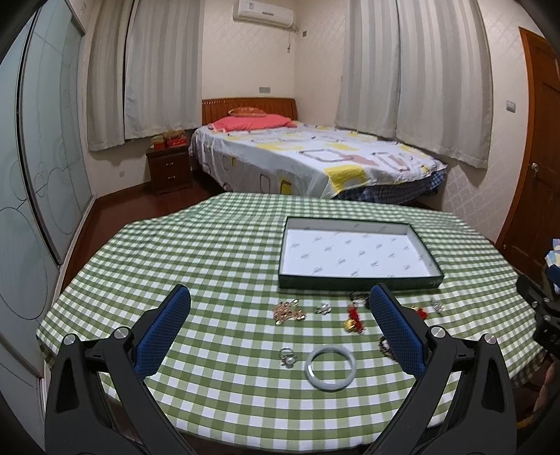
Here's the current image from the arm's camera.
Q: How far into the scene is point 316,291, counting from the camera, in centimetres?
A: 36.6 centimetres from the camera.
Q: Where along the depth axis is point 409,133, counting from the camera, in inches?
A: That's 62.1 inches.
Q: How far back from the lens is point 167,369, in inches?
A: Maybe 8.7 inches.
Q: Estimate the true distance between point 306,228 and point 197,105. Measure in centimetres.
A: About 227.0 centimetres, straight-line.
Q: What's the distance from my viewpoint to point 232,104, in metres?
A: Around 2.340 metres.
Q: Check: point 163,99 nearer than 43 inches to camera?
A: no
